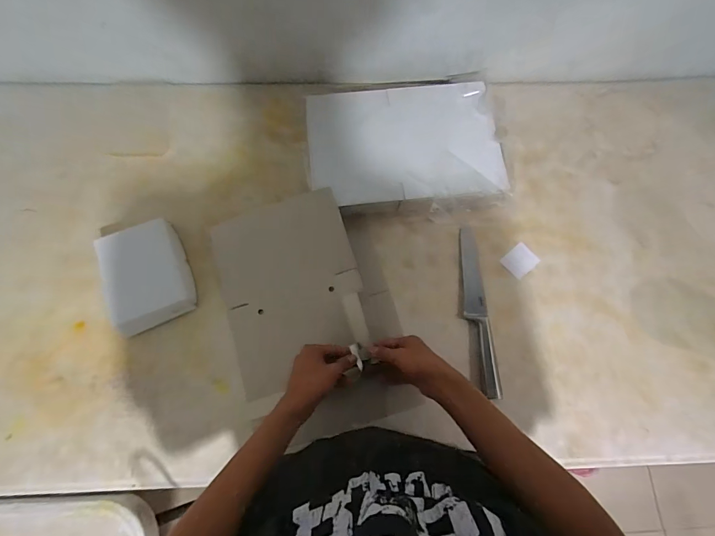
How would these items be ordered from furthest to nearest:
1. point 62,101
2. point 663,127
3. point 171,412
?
point 663,127
point 62,101
point 171,412

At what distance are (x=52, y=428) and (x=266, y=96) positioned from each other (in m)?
0.67

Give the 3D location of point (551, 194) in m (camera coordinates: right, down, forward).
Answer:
(0.367, -0.138, 0.707)

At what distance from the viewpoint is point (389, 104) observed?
710 millimetres

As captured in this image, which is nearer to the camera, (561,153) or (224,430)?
(224,430)

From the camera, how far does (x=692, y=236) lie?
2.291 ft

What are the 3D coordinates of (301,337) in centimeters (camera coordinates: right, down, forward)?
(-9.6, 12.0, 64.2)

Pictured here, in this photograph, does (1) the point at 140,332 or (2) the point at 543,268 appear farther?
(2) the point at 543,268

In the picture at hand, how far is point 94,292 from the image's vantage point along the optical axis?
64.8cm

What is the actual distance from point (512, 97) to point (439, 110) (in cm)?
18.1

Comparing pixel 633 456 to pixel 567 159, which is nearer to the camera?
pixel 633 456

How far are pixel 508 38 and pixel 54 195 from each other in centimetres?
89.0

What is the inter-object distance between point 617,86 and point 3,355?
120.5 centimetres

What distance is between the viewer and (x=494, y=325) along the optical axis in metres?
0.65

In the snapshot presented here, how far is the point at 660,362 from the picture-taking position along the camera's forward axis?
63.0 centimetres

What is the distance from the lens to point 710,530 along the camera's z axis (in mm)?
1196

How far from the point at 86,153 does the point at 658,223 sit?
1.07m

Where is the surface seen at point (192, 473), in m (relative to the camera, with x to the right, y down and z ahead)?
(-0.251, 0.314, 0.569)

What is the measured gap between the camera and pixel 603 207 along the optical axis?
69.8 cm

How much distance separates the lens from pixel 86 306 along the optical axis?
25.26 inches

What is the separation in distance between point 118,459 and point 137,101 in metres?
0.61

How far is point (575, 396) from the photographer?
611 millimetres

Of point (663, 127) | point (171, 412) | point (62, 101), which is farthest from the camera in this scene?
point (663, 127)
